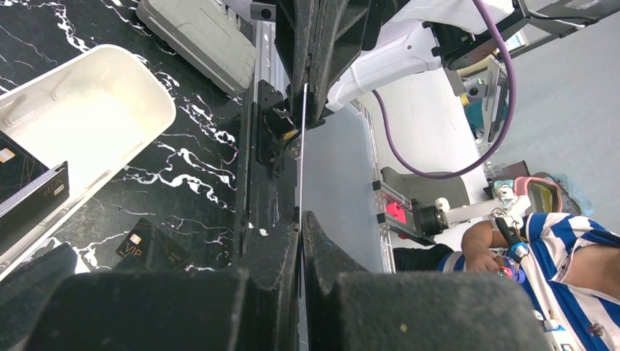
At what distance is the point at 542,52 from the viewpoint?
2408 mm

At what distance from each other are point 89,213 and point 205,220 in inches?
5.91

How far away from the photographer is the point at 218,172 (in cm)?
50.5

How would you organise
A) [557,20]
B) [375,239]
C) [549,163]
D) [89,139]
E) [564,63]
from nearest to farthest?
1. [89,139]
2. [557,20]
3. [375,239]
4. [549,163]
5. [564,63]

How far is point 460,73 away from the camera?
876mm

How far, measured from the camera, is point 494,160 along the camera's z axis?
90.05 inches

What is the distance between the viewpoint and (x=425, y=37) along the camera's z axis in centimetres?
46.9

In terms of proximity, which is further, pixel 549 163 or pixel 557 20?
pixel 549 163

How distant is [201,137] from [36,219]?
24.6 cm

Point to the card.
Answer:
[301, 146]

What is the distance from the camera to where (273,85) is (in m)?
0.70

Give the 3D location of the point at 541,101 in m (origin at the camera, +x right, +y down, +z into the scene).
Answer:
(1.721, -0.561, 2.265)

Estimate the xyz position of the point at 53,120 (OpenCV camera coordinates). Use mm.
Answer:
(-270, -63, 337)

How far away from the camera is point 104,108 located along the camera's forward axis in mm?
386

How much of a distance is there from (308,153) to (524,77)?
97.43 inches

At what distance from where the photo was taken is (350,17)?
16.8 centimetres

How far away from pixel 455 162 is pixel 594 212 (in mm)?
815

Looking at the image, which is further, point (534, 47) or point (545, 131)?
point (534, 47)
